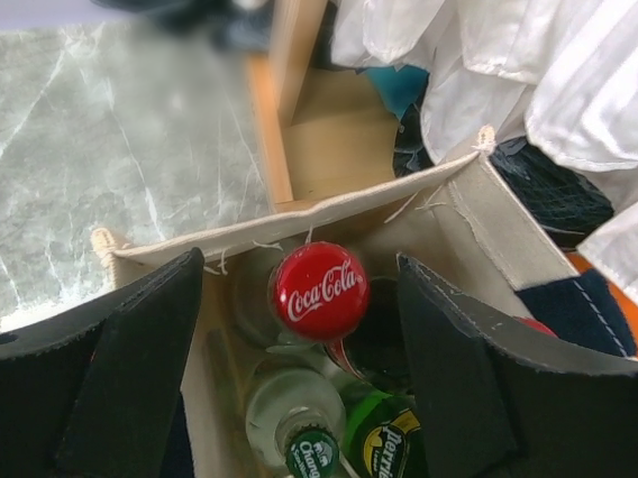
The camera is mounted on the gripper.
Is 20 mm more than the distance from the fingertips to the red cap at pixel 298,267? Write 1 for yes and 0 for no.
0
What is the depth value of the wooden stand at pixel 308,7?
Approximately 243 mm.
